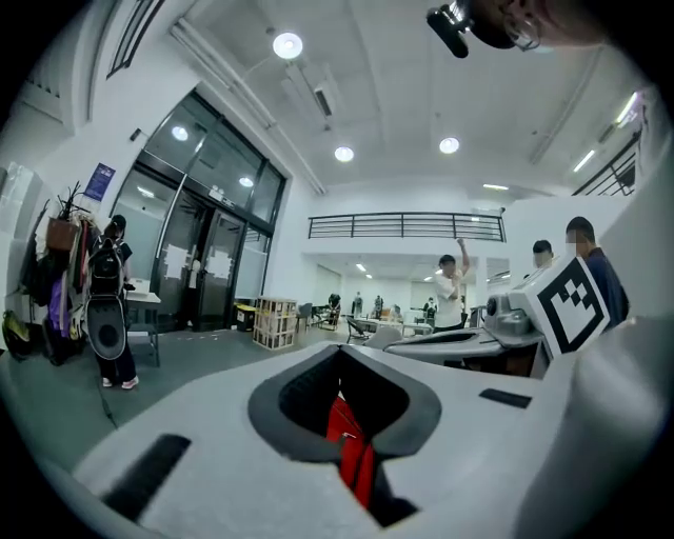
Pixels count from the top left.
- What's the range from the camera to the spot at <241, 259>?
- 3396mm.
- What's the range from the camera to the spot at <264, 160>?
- 3643mm.
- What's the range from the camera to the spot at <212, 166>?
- 2405mm.
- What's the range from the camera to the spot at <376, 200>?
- 4825mm.
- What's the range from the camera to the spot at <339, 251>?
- 4771mm.
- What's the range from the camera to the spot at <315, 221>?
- 5360mm.
